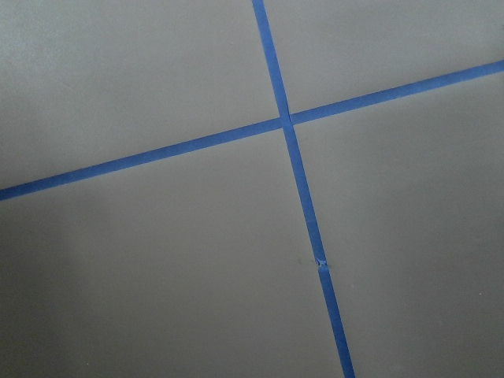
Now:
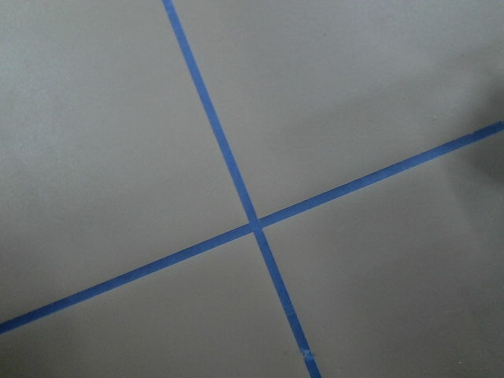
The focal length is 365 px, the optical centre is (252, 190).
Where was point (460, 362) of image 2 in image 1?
[479, 293]
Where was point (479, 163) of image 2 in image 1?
out of view
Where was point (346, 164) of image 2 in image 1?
[398, 65]
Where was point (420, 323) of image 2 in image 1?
[446, 248]
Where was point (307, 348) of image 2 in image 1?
[323, 259]
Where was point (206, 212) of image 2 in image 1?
[234, 98]
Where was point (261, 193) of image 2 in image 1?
[298, 85]
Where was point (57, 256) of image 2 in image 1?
[60, 125]
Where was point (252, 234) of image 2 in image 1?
[281, 130]
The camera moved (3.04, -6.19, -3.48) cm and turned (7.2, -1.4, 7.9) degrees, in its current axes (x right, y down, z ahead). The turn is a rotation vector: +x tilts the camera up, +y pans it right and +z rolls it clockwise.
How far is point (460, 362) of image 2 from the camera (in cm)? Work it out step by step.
In image 1: (479, 293)
Lens distortion: small
Without the rotation = (479, 293) rotated by (-7.2, 1.4, -7.9) degrees = (517, 311)
Shift in x = 517 - 460 = 57 px
Pixels from centre = 517 - 252 = 265 px
Depth = (focal length * move right - pixels from centre * move ahead) / shift = (365 * 3.04 - 265 * (-3.48)) / 57 = (1109.6 - (-922.2)) / 57 = 2031.8 / 57 = 35.6 cm
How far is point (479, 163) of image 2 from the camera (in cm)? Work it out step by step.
In image 1: out of view, so can't triangulate
Depth by eye ~ 36.8 cm
